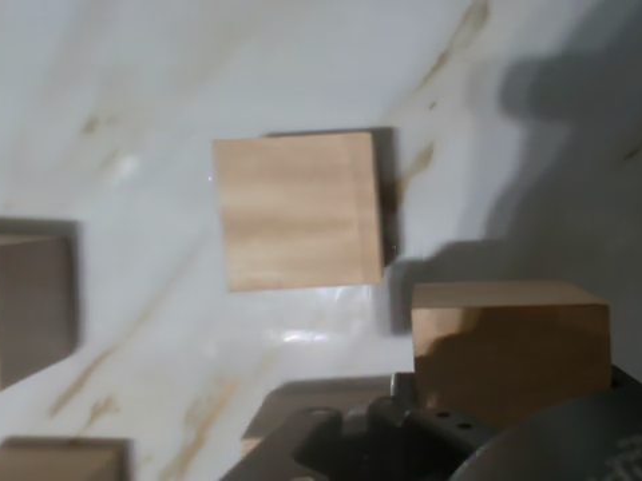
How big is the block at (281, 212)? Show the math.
Physical span: about 5.9 cm
Edge pixels: (221, 216), (377, 207)
Span in pixels = sqrt((377 - 221)^2 + (216 - 207)^2) = 156 px
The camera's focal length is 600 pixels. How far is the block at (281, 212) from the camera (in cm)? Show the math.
Depth = focal length * physical span / span in pixels = 600 * 5.9 / 156 = 22.7 cm
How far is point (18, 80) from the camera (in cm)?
28.1
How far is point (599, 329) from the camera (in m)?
0.170
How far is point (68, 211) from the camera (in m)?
0.287
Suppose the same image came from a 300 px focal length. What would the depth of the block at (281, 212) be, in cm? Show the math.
Depth = focal length * physical span / span in pixels = 300 * 5.9 / 156 = 11.3 cm
